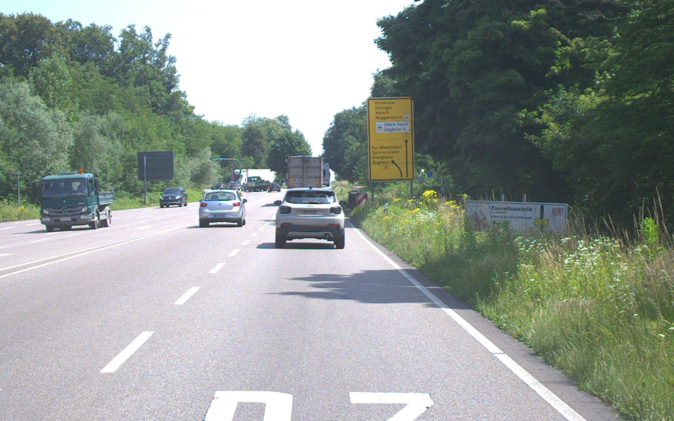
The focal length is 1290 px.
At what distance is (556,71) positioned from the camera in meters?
55.3

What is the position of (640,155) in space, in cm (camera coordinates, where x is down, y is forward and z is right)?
(-154, 3622, 852)

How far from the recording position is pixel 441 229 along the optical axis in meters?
26.8

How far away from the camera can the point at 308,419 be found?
8.48 m

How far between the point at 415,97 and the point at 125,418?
166 ft

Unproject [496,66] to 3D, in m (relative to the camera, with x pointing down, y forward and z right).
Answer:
(-5.69, 51.26, 6.37)

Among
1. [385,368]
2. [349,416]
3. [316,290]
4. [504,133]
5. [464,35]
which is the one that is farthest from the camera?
[464,35]

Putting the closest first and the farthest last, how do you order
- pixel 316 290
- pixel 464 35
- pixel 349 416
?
pixel 349 416, pixel 316 290, pixel 464 35

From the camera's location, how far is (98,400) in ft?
29.9

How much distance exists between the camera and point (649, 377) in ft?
29.7

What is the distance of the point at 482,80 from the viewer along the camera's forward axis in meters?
51.2

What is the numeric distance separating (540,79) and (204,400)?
43.4m

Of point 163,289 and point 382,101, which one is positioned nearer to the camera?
point 163,289

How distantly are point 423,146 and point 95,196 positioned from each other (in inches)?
587

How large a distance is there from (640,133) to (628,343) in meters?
25.4

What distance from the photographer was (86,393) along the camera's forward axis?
9391 millimetres

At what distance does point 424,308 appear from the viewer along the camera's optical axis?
16.2m

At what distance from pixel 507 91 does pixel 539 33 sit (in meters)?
3.02

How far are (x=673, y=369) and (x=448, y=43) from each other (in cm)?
4617

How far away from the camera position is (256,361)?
1130 centimetres

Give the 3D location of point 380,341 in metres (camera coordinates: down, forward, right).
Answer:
(1.29, 12.80, 0.44)

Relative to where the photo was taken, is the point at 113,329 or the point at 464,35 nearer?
the point at 113,329

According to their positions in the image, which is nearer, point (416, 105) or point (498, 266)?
point (498, 266)
